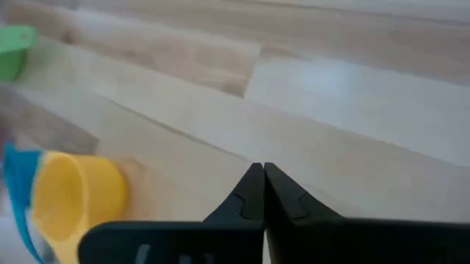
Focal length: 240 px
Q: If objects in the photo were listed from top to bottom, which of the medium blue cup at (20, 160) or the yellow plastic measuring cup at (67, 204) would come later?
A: The yellow plastic measuring cup.
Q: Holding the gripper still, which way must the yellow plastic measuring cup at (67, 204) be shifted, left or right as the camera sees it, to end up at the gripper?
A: Right.
